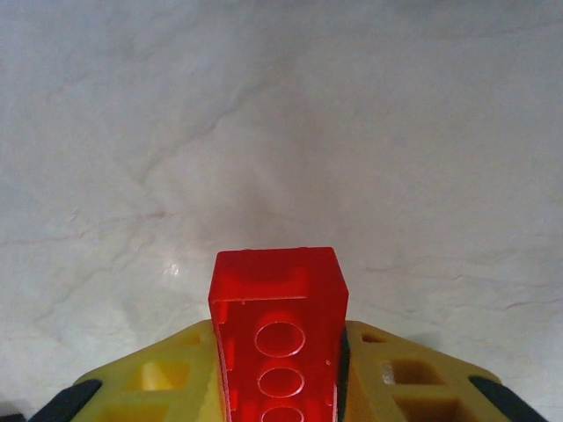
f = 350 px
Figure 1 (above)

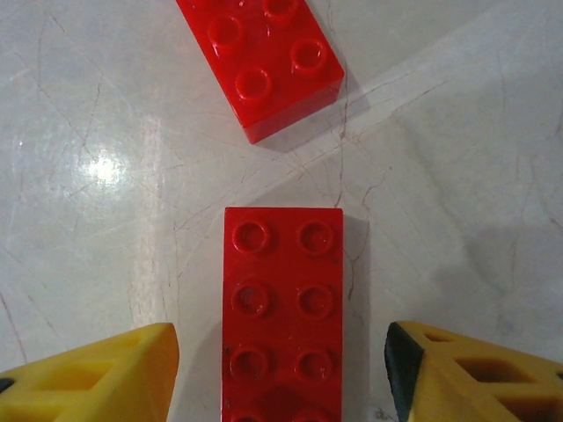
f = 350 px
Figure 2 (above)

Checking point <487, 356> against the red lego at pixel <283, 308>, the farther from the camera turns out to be the red lego at pixel <283, 308>.
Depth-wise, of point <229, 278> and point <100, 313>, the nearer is point <229, 278>.
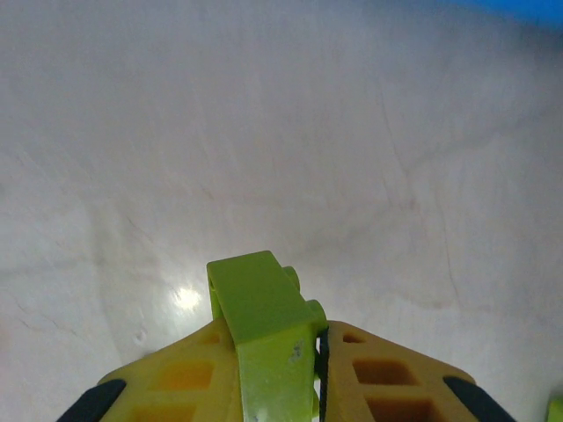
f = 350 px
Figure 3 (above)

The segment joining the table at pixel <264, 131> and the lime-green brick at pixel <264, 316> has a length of 10.1 cm.
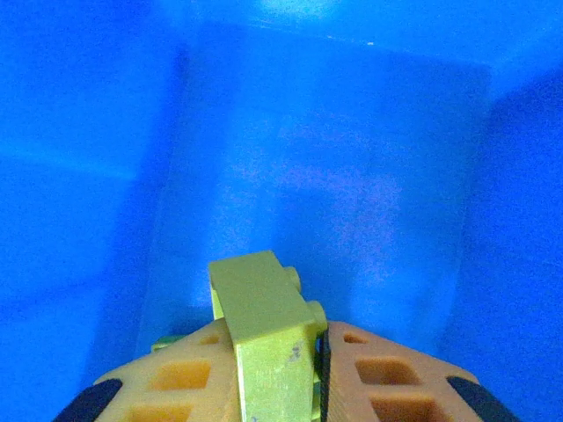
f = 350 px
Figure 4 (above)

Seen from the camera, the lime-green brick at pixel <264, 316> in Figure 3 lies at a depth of 8.0 cm.
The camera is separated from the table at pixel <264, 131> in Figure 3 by 16.0 cm.
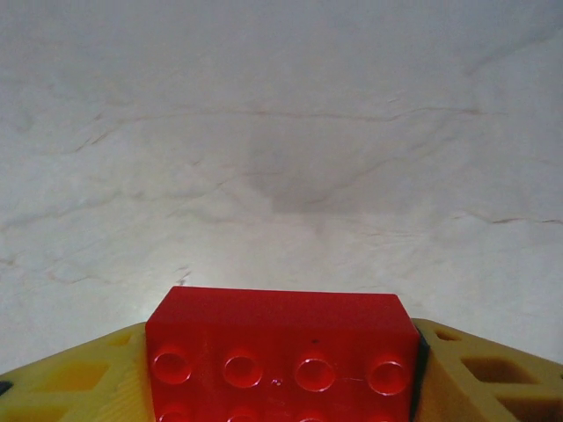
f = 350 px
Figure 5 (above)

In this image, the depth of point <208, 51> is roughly 15.4 cm.
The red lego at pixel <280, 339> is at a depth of 7.9 cm.
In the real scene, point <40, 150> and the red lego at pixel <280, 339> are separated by 15.4 cm, point to point.
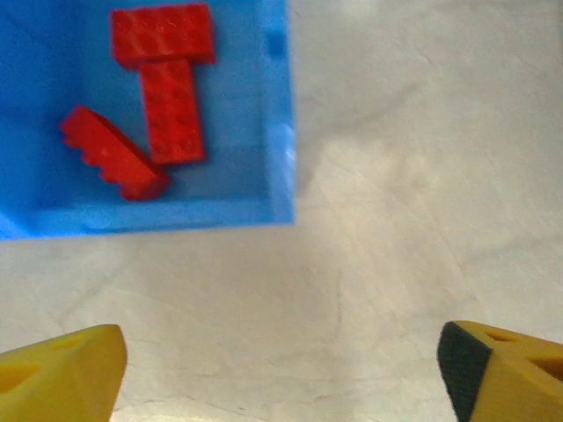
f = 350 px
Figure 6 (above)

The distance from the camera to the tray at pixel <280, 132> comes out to 13.5 cm.
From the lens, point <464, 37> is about 23.4 cm away.
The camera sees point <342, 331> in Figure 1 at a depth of 8.0 cm.
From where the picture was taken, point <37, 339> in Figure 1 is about 16.8 cm away.
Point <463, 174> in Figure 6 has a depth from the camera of 23.3 cm.
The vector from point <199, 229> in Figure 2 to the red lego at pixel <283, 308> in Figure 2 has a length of 3.9 cm.
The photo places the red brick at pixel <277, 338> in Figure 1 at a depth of 8.0 cm.
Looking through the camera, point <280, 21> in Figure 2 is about 9.1 cm away.
